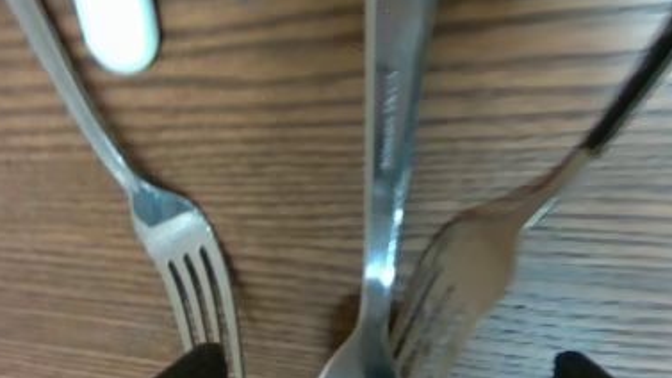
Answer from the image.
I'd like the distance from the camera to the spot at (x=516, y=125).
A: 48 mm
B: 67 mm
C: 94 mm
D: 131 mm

D

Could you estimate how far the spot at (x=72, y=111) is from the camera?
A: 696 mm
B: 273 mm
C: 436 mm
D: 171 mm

D

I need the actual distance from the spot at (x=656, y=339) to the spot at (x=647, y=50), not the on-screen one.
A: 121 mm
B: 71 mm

B

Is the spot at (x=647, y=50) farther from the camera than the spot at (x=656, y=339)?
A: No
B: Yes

A

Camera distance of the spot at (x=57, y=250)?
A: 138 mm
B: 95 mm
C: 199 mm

C

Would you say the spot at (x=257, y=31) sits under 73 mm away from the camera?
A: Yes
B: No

B

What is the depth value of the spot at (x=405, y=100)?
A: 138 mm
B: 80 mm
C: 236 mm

A

